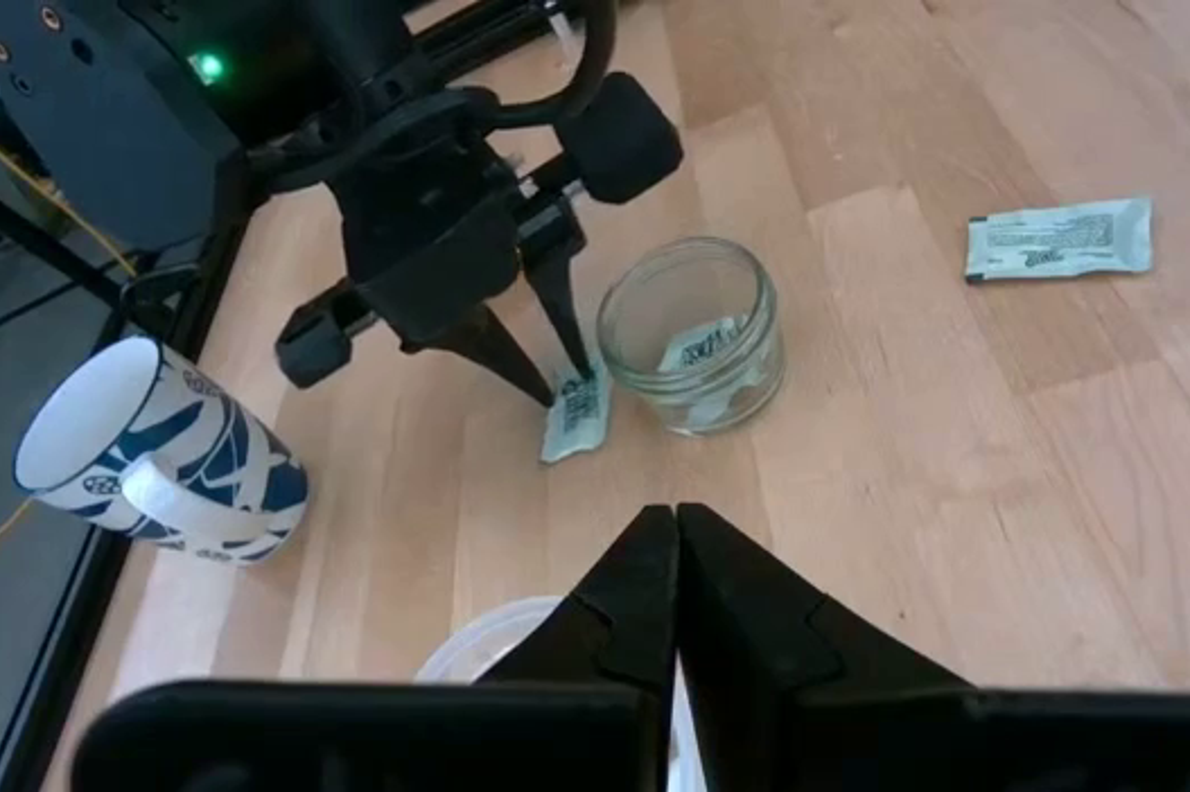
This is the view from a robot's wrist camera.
Query: Keeping the packet located at (579, 420) visible while masking the white-and-blue mug, from which side of the image should a card slide in: left or right?
Result: Left.
Query: Which way, right or left, should the view swing so the shot moves off the packet located at (579, 420) and onto the white-and-blue mug?
Result: Left.
Query: Suppose the image is a map with north at the top. Is the white-and-blue mug north of the cup?
Result: No.
Query: A curtain is raised over the photo from its bottom edge. Which of the white-and-blue mug or the cup gets covered first?
Result: The white-and-blue mug.
